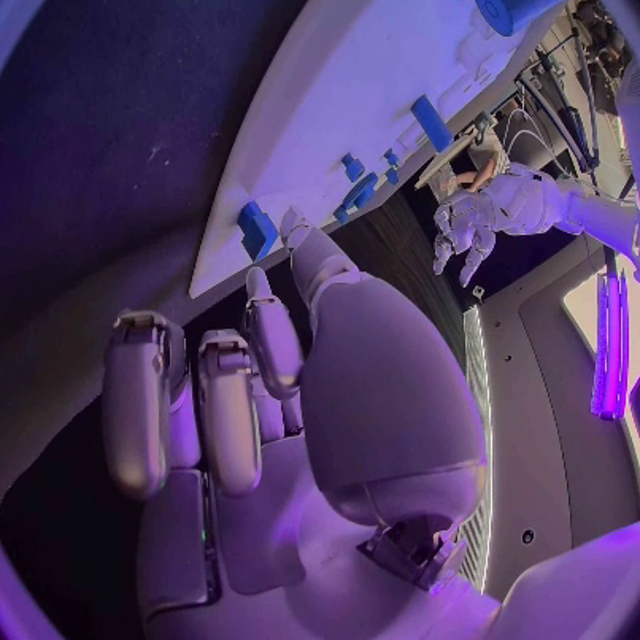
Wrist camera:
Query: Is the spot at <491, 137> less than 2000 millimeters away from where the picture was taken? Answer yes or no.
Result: Yes.
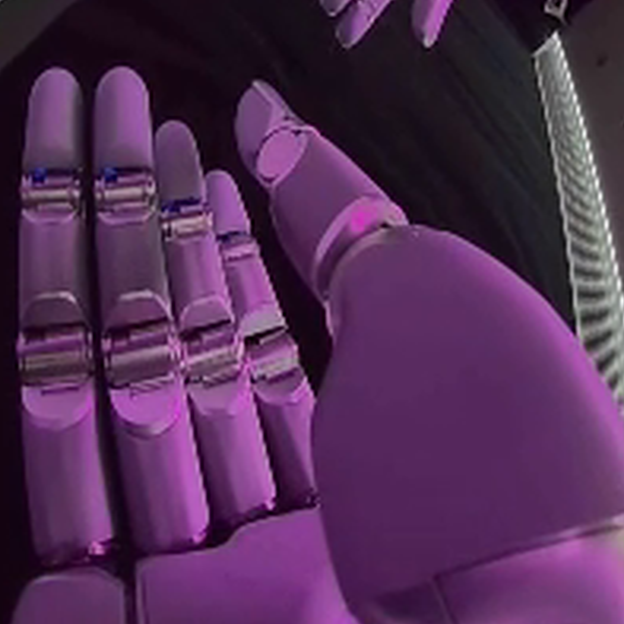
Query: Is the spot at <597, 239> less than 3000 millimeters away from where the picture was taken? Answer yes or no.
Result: Yes.
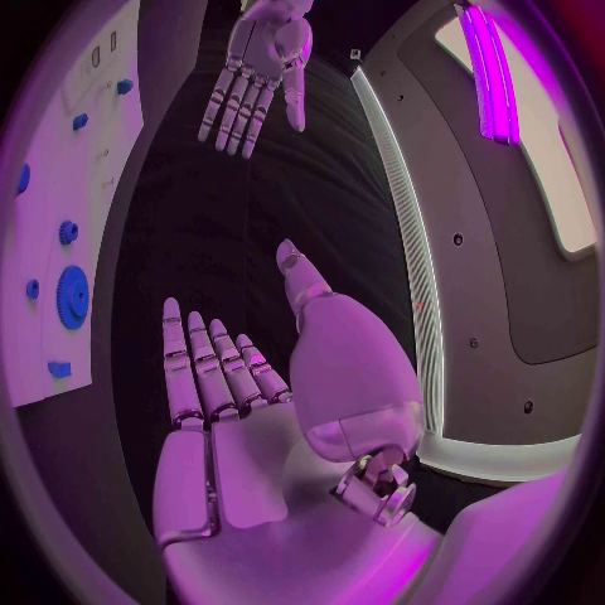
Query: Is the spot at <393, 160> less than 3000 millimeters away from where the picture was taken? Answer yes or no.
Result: Yes.
